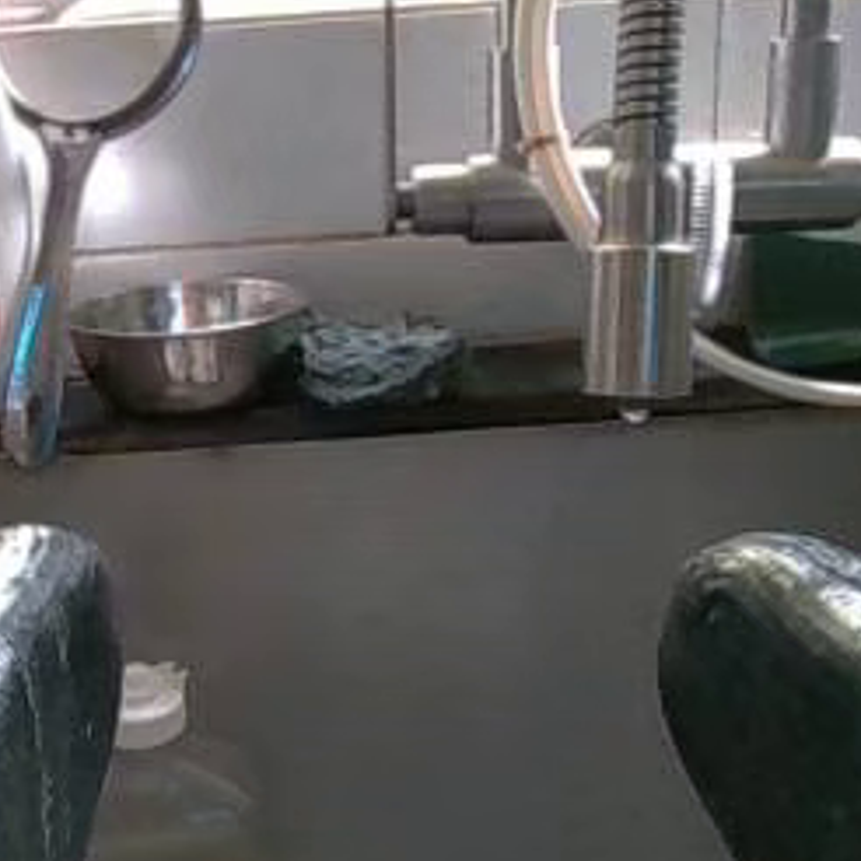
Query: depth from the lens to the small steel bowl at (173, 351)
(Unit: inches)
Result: 18.4 in, roughly.
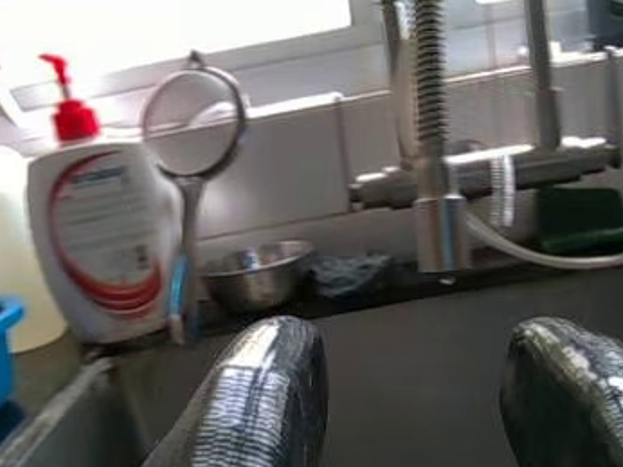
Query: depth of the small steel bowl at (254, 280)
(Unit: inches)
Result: 19.0 in, roughly.
